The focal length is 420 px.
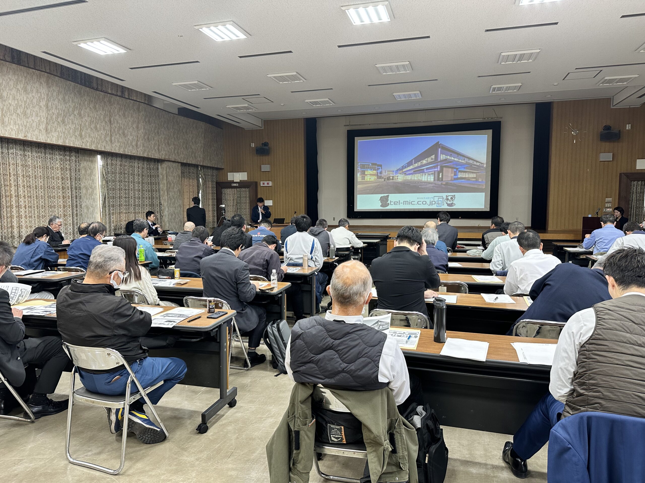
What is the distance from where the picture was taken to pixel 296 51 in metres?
6.33

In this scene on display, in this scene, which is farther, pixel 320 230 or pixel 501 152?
pixel 501 152

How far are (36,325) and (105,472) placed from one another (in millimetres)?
1755

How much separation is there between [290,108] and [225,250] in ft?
23.7

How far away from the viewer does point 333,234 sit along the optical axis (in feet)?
27.0

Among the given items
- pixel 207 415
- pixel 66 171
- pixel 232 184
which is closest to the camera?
pixel 207 415

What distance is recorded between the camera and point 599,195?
10.9m

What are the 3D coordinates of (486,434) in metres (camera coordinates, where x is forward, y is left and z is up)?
(2.93, -1.14, -1.35)

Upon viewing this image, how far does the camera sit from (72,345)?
2.46 metres

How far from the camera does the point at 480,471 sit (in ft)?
8.16

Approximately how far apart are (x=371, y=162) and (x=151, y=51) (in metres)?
7.39

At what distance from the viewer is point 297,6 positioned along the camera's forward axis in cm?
484

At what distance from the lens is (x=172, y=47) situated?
6.05 meters

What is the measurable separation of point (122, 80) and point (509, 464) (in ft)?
26.9

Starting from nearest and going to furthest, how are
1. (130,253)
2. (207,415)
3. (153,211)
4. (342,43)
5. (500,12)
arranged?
(207,415)
(130,253)
(500,12)
(342,43)
(153,211)

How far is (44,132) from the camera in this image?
7.46m

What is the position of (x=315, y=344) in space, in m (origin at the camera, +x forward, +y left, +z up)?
(1.73, 0.03, -0.43)

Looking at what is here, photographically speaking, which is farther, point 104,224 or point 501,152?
point 501,152

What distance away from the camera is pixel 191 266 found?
530 centimetres

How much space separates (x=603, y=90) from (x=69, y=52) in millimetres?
10910

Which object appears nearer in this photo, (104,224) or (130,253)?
(130,253)

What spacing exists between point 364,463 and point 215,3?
4.82m

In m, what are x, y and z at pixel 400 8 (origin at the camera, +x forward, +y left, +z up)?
(4.90, -0.92, 2.72)
